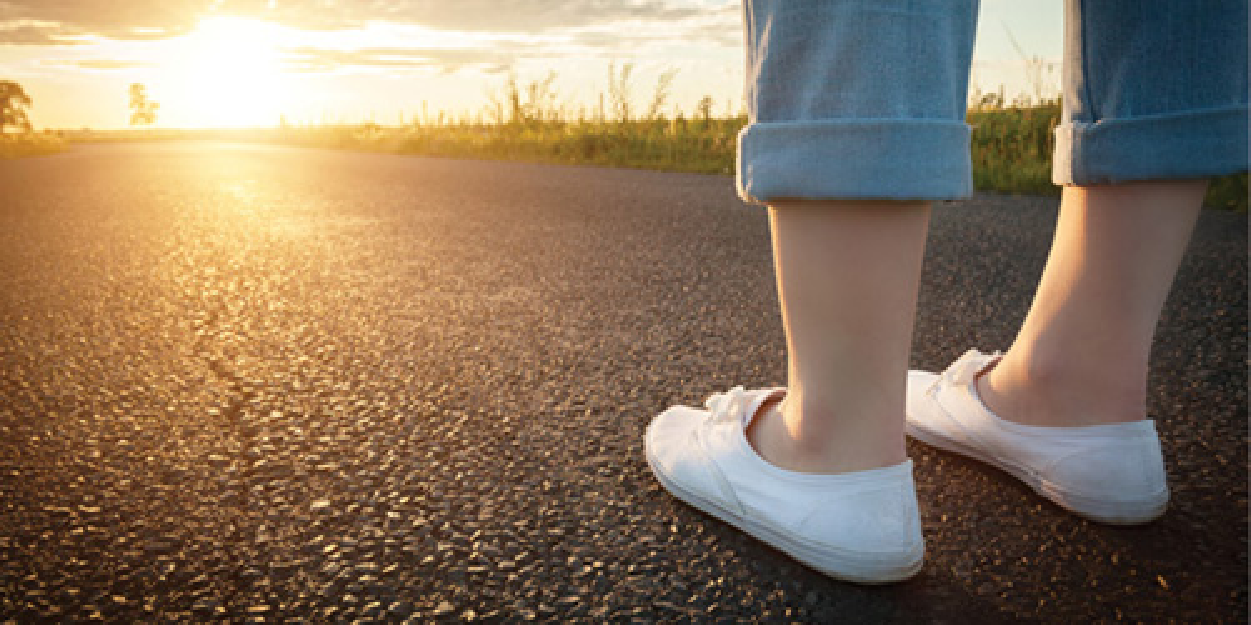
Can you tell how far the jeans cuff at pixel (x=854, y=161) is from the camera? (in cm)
67.5
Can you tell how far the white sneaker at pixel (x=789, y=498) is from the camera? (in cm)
77.9
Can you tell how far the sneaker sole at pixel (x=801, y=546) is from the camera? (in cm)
76.7
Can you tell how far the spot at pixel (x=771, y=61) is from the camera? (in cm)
69.6
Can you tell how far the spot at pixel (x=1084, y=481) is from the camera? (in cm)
82.6
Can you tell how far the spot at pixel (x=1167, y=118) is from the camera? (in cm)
78.3
